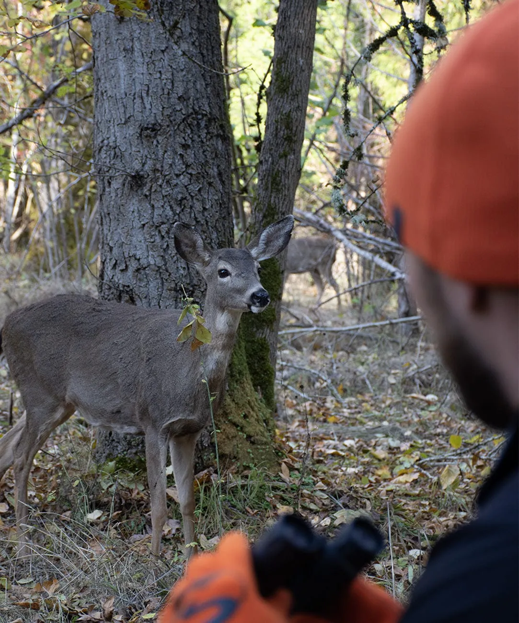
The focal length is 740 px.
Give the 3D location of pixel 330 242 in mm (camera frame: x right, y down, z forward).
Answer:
(1647, -1587, 17188)

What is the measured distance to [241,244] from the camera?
631 centimetres

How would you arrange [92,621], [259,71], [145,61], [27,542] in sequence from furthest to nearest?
[259,71], [145,61], [27,542], [92,621]

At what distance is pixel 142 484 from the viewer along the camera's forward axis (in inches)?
195

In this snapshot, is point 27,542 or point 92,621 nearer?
point 92,621

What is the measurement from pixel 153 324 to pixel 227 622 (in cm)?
391

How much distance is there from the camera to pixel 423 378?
854 centimetres

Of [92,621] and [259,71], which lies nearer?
[92,621]

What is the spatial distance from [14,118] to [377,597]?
5848 millimetres

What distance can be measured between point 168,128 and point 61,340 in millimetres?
1599

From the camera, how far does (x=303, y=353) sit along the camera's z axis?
9859 mm

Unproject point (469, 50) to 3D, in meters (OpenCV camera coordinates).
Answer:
(0.25, -0.31, 0.89)

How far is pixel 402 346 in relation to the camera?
32.6 feet

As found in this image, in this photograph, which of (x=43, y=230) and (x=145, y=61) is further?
(x=43, y=230)

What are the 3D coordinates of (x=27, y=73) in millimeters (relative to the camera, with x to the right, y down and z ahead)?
(-3393, -3481, 10898)

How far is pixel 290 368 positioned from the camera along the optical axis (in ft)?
28.2

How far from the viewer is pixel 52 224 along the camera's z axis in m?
13.0

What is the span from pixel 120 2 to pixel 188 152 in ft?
5.41

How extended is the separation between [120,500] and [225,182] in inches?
88.9

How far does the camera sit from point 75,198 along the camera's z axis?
559 inches

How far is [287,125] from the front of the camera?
220 inches

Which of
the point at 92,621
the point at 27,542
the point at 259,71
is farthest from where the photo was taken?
the point at 259,71

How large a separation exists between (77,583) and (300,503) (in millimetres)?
1611
